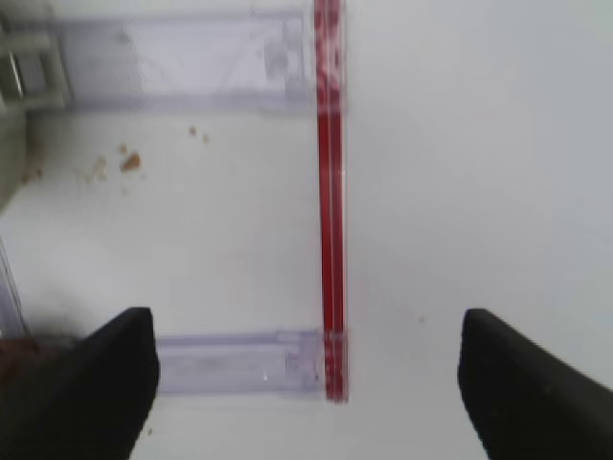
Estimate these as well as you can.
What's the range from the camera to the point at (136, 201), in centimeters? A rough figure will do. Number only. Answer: 22
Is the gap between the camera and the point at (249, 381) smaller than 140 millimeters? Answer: No
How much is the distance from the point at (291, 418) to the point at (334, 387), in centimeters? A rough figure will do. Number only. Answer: 3
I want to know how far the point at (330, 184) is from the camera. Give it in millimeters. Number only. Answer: 210
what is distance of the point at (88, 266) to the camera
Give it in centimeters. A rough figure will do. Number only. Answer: 23
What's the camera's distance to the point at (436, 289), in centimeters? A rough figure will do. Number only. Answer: 23
